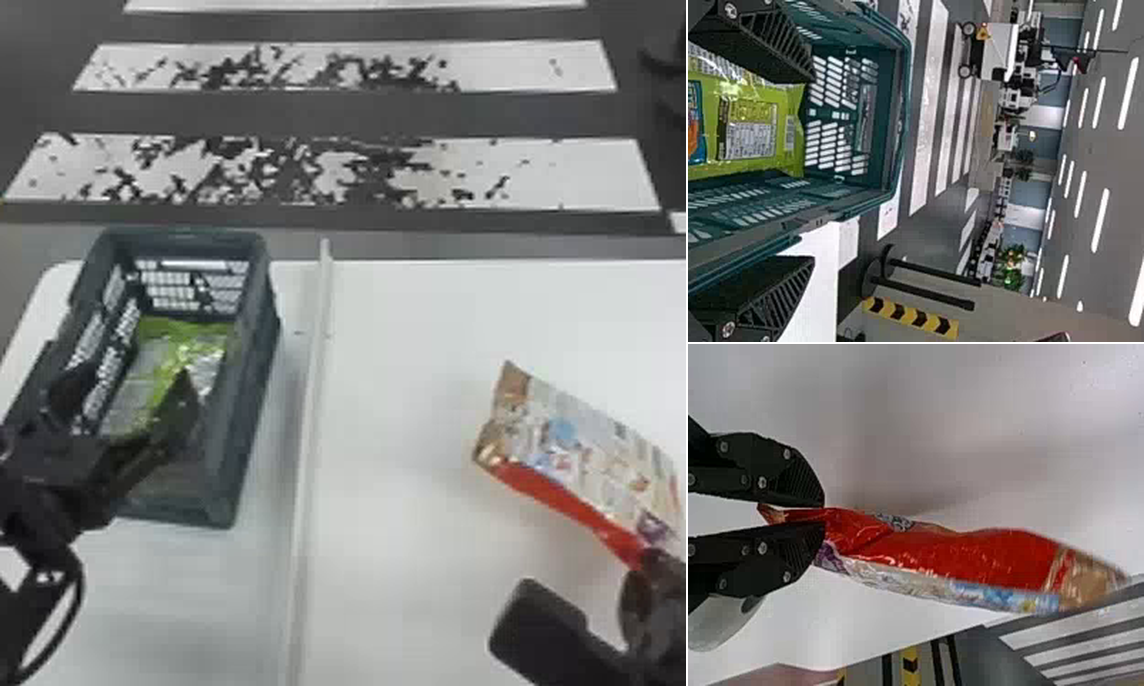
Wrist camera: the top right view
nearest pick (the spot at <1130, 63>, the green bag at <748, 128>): green bag at <748, 128>
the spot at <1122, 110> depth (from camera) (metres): 5.46
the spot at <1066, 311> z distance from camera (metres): 2.69
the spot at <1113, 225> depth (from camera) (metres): 4.96
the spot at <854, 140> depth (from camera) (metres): 0.42
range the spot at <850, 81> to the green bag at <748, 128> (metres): 0.15
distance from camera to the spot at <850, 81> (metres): 0.41
